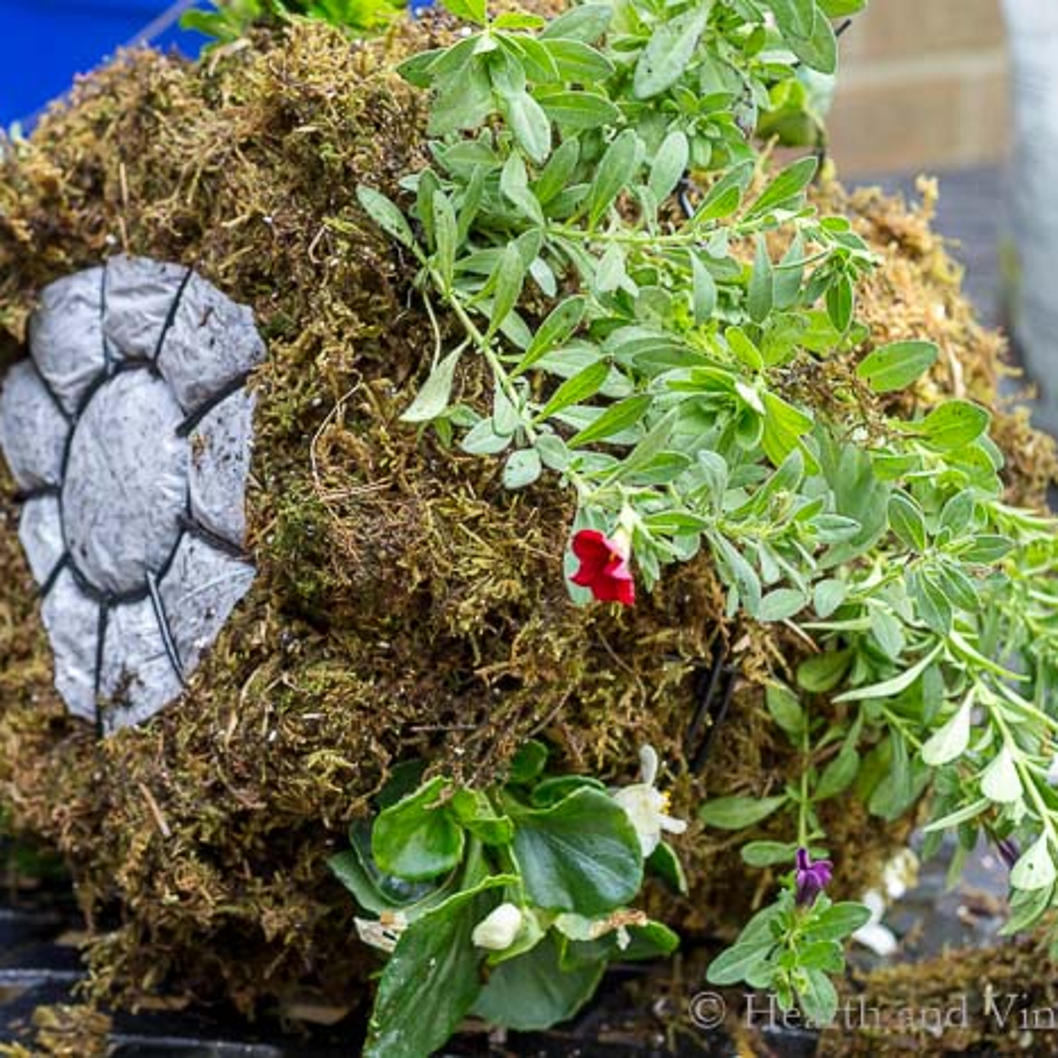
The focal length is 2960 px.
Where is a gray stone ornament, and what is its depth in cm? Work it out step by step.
Location: (132, 479)
Opposite edges: (128, 723), (137, 261)
Apparent size = √((137 − 128)² + (723 − 261)²) = 462 px
Physical size ≈ 14.6 cm
Distance from the camera = focal length × physical size / apparent size = 2960 × 14.6 / 462 = 93.5 cm
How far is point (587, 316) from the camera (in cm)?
84.6
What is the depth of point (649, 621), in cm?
85.5
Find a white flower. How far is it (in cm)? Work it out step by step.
Location: (649, 805)
Opposite edges: (640, 748), (655, 848)
Apparent size = √((655 − 640)² + (848 − 748)²) = 101 px
Physical size ≈ 2.9 cm
Distance from the camera = focal length × physical size / apparent size = 2960 × 2.9 / 101 = 85.0 cm
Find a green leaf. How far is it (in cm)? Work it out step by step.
Location: (538, 988)
Opposite edges: (472, 1011), (606, 963)
Apparent size = √((606 − 472)² + (1011 − 963)²) = 142 px
Physical size ≈ 4.3 cm
Distance from the camera = focal length × physical size / apparent size = 2960 × 4.3 / 142 = 89.6 cm
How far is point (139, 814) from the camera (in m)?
0.89
